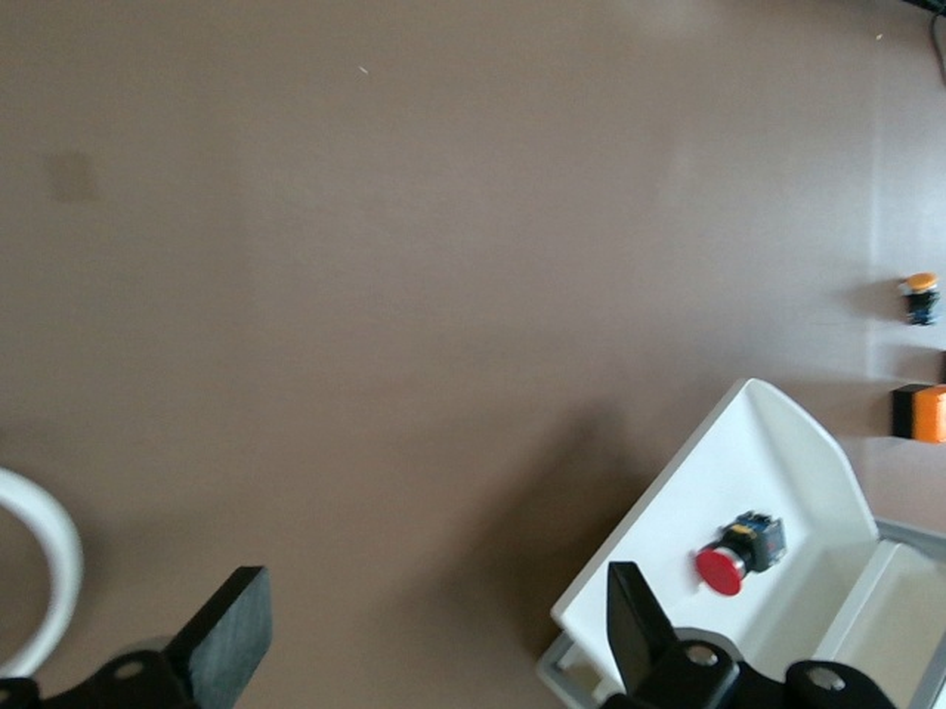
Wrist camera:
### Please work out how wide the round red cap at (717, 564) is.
3.3 centimetres

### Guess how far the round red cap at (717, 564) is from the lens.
44.1 centimetres

